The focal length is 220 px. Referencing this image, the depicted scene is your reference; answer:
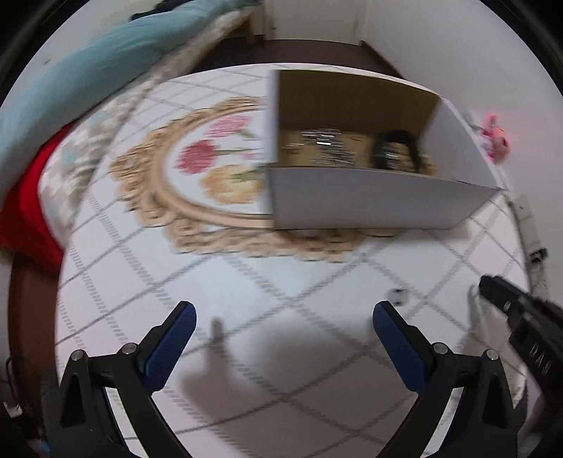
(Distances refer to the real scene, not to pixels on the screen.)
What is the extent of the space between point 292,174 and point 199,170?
124mm

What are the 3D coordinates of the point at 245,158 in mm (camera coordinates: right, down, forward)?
(-36, -76, 191)

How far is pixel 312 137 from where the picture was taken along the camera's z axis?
0.642 ft

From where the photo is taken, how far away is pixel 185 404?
0.366 ft

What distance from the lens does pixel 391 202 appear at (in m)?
0.12

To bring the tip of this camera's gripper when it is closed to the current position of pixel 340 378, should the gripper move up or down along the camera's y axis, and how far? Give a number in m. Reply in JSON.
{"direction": "down", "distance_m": 0.059}

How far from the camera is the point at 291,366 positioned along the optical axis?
12.6 cm

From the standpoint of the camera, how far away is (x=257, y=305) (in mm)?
142

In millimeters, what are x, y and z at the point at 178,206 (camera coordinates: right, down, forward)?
(-93, -29, 173)

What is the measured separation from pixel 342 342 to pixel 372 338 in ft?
0.07

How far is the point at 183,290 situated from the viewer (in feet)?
0.48

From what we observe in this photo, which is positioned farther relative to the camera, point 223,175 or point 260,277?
point 223,175

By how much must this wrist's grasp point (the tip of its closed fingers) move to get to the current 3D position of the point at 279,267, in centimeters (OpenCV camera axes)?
(-0.3, -1.5, 2.1)

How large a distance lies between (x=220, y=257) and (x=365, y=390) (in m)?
0.14

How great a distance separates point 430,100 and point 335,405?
0.28 meters

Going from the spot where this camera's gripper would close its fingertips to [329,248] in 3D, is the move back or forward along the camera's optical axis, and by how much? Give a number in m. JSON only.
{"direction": "forward", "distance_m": 0.026}

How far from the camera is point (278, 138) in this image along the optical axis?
19.8cm

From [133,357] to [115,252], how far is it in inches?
5.72

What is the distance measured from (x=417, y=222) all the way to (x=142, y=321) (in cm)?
23.4

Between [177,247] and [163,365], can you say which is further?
[177,247]

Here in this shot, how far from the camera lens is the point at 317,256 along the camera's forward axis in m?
0.15

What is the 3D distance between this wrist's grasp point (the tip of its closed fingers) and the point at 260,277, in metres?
0.03

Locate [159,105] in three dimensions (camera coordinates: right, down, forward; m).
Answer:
(-0.194, -0.209, 0.247)

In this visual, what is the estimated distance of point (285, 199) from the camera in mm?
125

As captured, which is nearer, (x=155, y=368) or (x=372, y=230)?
(x=155, y=368)

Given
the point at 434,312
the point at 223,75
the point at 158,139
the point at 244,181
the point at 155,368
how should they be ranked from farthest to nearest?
the point at 223,75, the point at 158,139, the point at 244,181, the point at 434,312, the point at 155,368

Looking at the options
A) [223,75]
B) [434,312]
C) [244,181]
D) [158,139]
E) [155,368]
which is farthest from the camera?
[223,75]
